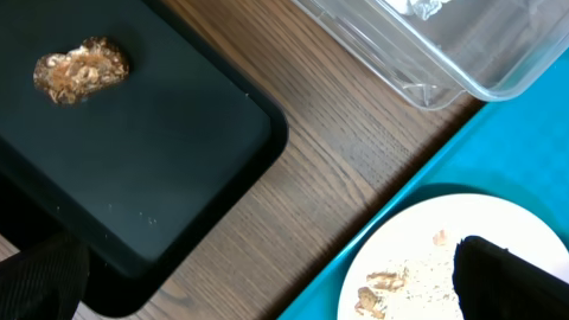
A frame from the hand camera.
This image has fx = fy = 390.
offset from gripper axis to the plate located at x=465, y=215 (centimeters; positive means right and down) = [14.9, 12.7]
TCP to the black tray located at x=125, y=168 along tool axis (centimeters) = 17.5
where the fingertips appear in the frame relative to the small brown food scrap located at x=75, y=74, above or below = below
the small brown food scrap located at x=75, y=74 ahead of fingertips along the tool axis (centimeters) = 18.0
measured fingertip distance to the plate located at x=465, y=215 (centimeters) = 25.4
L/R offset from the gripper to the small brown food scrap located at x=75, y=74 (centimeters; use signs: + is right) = -13.6
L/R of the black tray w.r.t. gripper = left
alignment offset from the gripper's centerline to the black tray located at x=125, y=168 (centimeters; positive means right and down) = [-11.2, 9.4]
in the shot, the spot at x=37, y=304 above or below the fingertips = below
